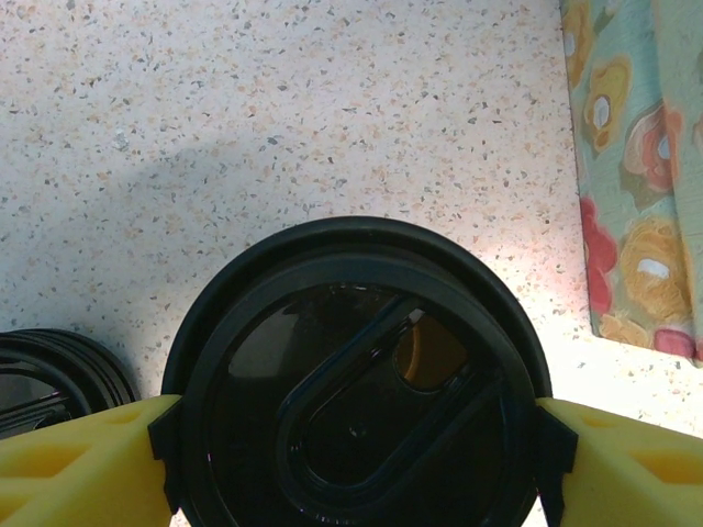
foreground pick, point (696, 349) vs point (540, 87): point (696, 349)
straight-line distance point (412, 239) to point (417, 42): 157mm
depth reading for point (417, 42): 208mm
depth to point (606, 351): 207mm
